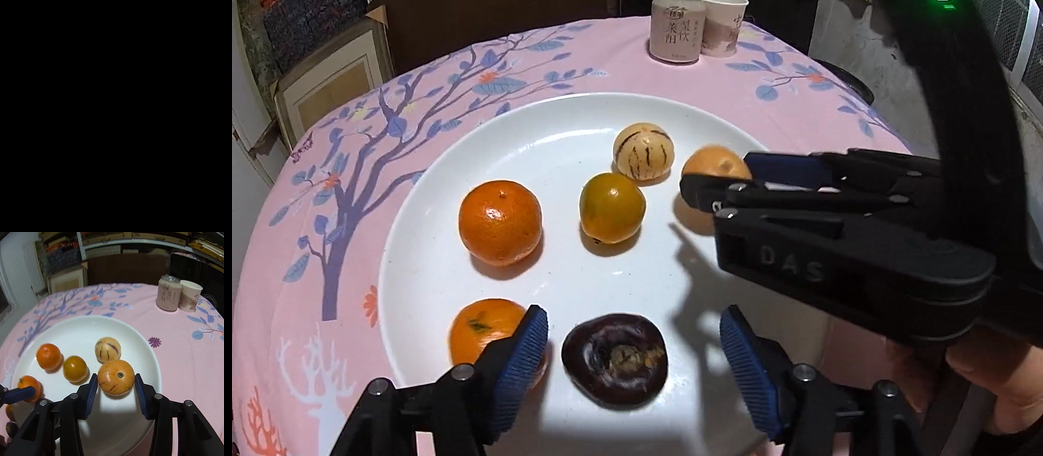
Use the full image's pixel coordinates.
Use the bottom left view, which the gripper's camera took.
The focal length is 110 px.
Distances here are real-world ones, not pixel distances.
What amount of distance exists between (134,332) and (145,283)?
3.433 feet

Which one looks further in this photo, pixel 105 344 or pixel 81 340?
pixel 81 340

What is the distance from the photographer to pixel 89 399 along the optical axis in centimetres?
7.9

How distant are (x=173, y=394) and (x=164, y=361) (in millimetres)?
59

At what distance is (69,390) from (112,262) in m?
1.190

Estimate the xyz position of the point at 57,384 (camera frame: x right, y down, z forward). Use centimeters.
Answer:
(-9.3, 6.7, 15.3)

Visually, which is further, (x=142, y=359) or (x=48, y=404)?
(x=142, y=359)

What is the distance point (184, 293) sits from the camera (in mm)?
214

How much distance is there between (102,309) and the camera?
0.948 feet

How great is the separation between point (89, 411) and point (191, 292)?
1.057 ft

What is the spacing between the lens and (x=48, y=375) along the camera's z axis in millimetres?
165

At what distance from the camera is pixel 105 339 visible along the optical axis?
15.8cm

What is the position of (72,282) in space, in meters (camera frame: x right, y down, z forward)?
(-0.488, -0.742, 1.062)

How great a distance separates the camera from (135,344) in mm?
163

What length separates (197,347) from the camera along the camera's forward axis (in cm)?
16.6

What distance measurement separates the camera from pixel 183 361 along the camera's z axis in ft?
0.508
